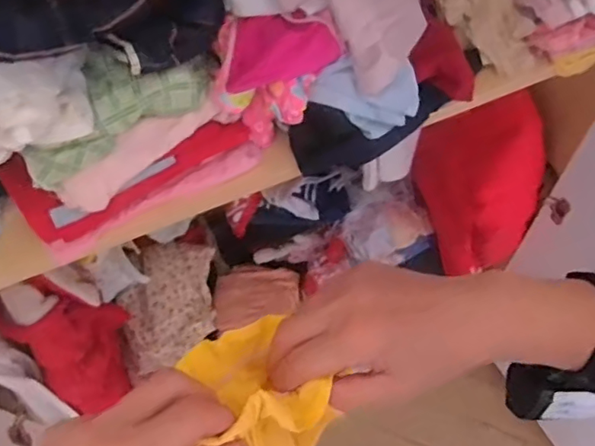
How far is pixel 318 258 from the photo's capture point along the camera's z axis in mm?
1248

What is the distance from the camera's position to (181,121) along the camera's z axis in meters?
0.535

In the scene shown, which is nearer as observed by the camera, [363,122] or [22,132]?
[22,132]

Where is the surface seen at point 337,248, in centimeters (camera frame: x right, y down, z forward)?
(9.2, 5.9, 128.4)

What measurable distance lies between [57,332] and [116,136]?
0.471m

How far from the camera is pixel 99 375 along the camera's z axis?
910mm

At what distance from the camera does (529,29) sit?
0.598m

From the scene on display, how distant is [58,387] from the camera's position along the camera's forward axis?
86.1cm

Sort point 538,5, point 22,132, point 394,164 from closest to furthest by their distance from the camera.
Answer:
point 22,132 < point 538,5 < point 394,164

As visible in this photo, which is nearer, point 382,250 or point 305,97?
point 305,97

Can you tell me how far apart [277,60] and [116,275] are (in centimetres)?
71.7

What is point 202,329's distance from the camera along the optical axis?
1186 mm

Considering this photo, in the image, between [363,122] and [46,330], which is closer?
[363,122]

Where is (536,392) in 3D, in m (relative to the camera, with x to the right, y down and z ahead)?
(0.155, 0.110, 0.357)

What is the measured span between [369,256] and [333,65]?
30.56 inches

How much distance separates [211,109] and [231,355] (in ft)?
0.902

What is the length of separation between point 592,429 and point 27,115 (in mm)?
1153

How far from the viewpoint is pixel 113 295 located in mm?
1115

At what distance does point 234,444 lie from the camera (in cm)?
30.2

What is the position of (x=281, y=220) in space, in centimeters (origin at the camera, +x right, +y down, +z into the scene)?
(-3.6, -0.6, 124.9)

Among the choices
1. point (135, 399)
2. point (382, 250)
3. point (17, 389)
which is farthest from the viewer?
point (382, 250)

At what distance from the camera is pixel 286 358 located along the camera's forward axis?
334mm

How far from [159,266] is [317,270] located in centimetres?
34.5
